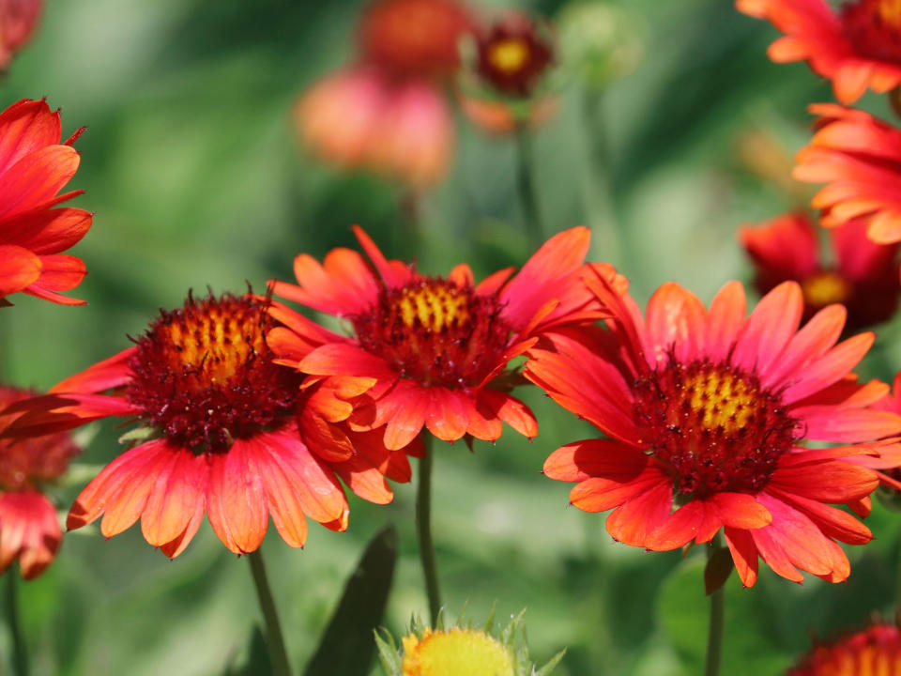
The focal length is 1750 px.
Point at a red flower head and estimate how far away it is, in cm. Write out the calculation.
Position in the image: (430, 334)
Edge pixels: (272, 348), (599, 314)
Apparent size = sqrt((599 - 272)^2 + (348 - 314)^2) = 329 px
Real size: about 5.9 cm
Depth = focal length * real size / apparent size = 1750 * 5.9 / 329 = 31.4 cm
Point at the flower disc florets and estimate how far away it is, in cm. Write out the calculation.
Position in the image: (211, 373)
Edge pixels: (132, 371), (297, 376)
Apparent size = sqrt((297 - 132)^2 + (376 - 371)^2) = 165 px
Real size: about 2.9 cm
Depth = focal length * real size / apparent size = 1750 * 2.9 / 165 = 30.8 cm
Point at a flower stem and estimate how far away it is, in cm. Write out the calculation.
Position in the image: (427, 529)
Edge pixels: (423, 431), (433, 624)
Apparent size = sqrt((433 - 423)^2 + (624 - 431)^2) = 193 px
Real size: about 3.4 cm
Depth = focal length * real size / apparent size = 1750 * 3.4 / 193 = 30.8 cm
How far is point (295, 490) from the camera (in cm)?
28.8
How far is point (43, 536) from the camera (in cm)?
32.4
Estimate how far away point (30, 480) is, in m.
0.345
